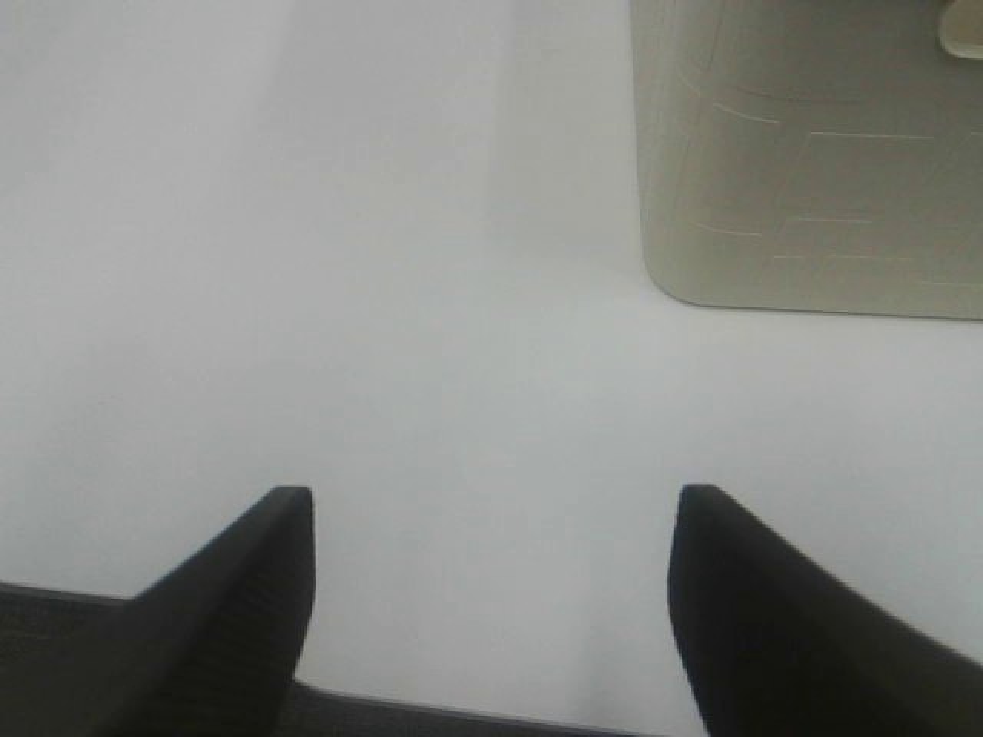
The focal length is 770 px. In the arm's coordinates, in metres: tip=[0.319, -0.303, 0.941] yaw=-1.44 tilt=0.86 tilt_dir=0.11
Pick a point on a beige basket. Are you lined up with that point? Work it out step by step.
Beige basket: pixel (807, 154)
Where the gripper would land if it went straight down: (465, 675)
Error right in the image ≈ 0.133 m
Error up in the image ≈ 0.183 m
Image right, in the arm's axes = (cos(yaw), sin(yaw)) = (cos(-1.44), sin(-1.44)) = (0.130, -0.991)
Image up, in the arm's axes = (-sin(yaw), cos(yaw)) = (0.991, 0.130)
Move = error right * image right + error up * image up = 0.133 * (0.130, -0.991) + 0.183 * (0.991, 0.130) = (0.199, -0.108) m
Goal = tip + move = (0.319, -0.303) + (0.199, -0.108) = (0.518, -0.411) m
Distance to move = sqrt(0.199^2 + (-0.108)^2) = 0.226 m
Lined up (within 0.02 m)? 0.226 >= 0.02, so no
